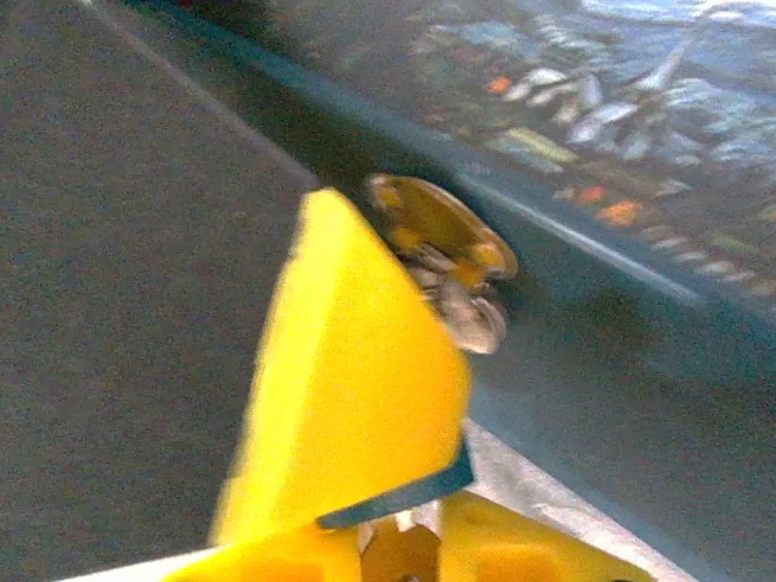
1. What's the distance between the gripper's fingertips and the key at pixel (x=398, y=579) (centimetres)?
1.6 cm
